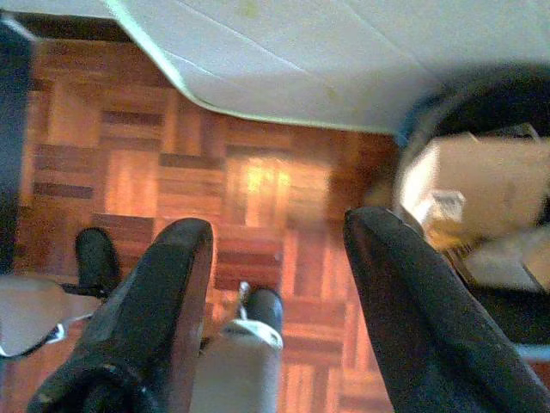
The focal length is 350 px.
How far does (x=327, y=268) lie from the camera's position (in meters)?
0.67

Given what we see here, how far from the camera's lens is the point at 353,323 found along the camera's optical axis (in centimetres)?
67.1

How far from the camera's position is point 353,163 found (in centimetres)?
67.2

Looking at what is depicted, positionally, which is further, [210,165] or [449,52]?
[210,165]

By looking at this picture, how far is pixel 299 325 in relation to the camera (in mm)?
670

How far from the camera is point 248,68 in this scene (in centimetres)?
44.8

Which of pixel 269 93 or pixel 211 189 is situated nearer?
pixel 269 93

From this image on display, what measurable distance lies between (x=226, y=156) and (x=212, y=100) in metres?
0.13

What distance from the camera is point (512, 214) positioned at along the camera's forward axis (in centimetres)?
47.0

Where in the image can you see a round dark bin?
[482,185]

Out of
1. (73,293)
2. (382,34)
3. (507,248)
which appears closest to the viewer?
(382,34)

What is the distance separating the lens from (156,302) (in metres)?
0.06

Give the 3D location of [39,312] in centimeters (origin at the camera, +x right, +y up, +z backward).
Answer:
(-29.8, -13.9, -44.0)

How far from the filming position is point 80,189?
0.69 m

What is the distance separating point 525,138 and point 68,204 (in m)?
0.79

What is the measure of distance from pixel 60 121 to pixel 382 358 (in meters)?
0.79

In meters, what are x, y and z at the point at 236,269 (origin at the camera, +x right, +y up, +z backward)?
(-0.071, -0.129, -0.677)

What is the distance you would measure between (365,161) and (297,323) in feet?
1.12
